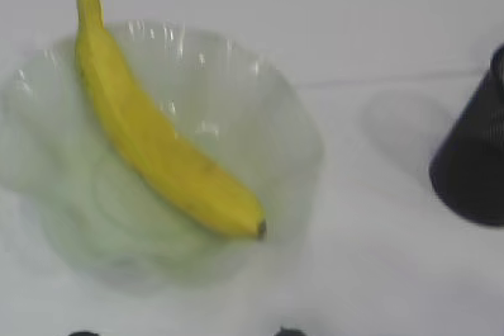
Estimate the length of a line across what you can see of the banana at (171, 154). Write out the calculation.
Real size ≈ 17.6 cm
Endpoints: (78, 30), (233, 236)
Size in pixels = √((233 - 78)² + (236 - 30)²) = 258 px
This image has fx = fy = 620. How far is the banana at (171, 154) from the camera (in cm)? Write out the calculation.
Depth = focal length · real size / size in pixels = 620 · 17.6 / 258 = 42.3 cm
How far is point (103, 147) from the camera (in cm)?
45.7
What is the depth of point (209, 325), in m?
0.388
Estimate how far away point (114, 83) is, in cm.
43.2
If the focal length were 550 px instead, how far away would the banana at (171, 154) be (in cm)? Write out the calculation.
Depth = focal length · real size / size in pixels = 550 · 17.6 / 258 = 37.5 cm
